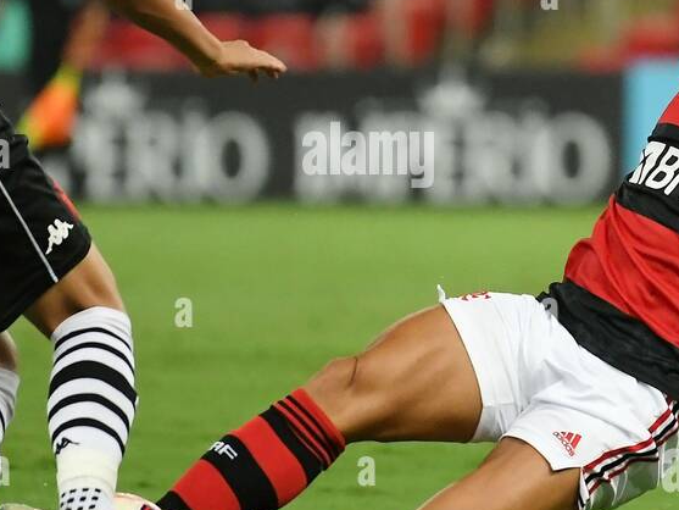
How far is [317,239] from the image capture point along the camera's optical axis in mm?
13480

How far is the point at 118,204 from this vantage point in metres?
15.7

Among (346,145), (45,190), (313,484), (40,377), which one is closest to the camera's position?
(45,190)

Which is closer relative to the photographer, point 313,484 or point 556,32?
point 313,484

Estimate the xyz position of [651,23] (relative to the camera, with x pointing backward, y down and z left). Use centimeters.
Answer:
(-1827, -185, -250)

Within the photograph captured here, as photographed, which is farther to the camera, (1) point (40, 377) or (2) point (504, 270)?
(2) point (504, 270)

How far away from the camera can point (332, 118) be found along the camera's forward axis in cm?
1538

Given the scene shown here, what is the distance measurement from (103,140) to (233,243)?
2.74 metres

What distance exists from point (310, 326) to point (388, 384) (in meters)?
5.01

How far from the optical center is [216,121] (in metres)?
15.7

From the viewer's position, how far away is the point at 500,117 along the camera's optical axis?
15.4 metres

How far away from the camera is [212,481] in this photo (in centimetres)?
466

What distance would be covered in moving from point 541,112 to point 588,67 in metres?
0.47

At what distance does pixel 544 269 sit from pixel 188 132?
469cm

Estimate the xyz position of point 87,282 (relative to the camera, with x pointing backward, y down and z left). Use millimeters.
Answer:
(-4704, 56, 518)

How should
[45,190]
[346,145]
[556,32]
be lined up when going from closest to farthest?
[45,190]
[346,145]
[556,32]

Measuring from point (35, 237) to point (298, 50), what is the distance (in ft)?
40.7

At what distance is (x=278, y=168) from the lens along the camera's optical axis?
15.7 m

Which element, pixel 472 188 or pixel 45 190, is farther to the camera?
pixel 472 188

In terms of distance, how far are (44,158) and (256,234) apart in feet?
8.13

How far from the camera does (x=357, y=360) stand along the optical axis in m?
4.81

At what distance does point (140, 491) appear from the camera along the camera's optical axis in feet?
21.2

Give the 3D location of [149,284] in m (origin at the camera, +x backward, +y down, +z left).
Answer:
(-11.15, 0.15, 0.93)
